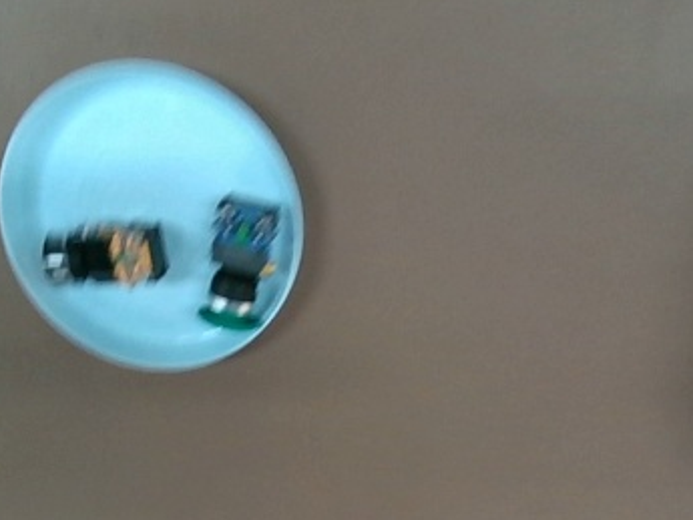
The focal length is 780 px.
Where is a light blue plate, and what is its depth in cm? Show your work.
Pixel: (131, 137)
Endpoints: (150, 61), (150, 370)
Apparent size = 370 - 61 = 309 px
Physical size: about 18.7 cm
Distance from the camera = focal length * physical size / apparent size = 780 * 18.7 / 309 = 47.2 cm
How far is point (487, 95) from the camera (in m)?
0.450
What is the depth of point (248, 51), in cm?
44.6
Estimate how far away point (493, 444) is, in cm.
53.4
